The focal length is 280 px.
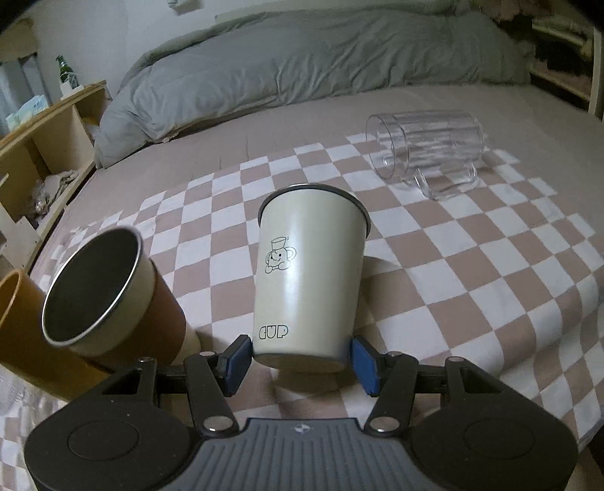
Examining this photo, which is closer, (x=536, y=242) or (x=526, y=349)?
(x=526, y=349)

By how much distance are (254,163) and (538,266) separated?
1.211 feet

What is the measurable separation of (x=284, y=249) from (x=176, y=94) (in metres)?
0.883

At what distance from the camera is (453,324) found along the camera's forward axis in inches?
7.14

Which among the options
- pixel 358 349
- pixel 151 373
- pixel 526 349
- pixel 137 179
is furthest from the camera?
pixel 137 179

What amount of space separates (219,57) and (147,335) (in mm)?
989

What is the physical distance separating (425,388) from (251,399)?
0.121 metres

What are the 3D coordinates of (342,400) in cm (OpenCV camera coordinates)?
(2.7, 7.9, 16.6)

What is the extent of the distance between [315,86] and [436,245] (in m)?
0.816

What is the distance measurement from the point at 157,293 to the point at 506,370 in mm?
238

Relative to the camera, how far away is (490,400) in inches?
2.40

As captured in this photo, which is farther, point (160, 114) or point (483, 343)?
point (160, 114)

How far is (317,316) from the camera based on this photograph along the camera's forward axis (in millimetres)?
135

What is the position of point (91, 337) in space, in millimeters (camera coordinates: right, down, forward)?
(-100, 29, 105)

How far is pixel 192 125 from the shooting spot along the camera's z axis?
78.5 cm

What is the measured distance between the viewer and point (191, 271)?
0.859ft

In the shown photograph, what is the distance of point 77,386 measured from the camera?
160 mm

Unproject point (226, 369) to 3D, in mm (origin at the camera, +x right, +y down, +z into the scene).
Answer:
(-30, 37, 106)

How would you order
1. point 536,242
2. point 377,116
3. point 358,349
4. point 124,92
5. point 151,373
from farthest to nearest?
point 124,92 > point 377,116 > point 536,242 > point 358,349 > point 151,373

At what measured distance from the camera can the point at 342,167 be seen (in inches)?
12.98

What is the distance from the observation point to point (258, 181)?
340mm

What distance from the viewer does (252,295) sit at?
0.758ft

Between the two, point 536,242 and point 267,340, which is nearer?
point 267,340
